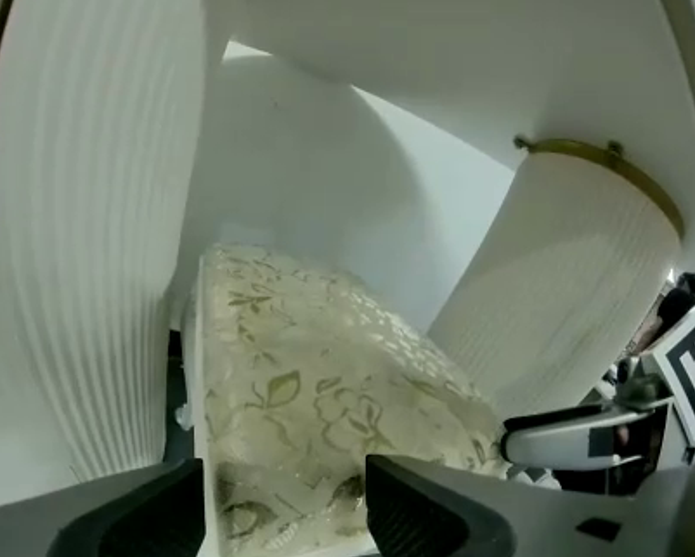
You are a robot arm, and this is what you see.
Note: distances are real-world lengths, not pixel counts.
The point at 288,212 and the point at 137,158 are 43.4 cm apart.
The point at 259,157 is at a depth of 48.9 cm.
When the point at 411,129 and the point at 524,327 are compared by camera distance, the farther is the point at 411,129.
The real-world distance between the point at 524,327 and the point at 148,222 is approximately 42.4 cm.
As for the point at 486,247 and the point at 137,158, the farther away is the point at 486,247.
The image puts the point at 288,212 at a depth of 55.6 cm.
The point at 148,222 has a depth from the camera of 15.9 cm.
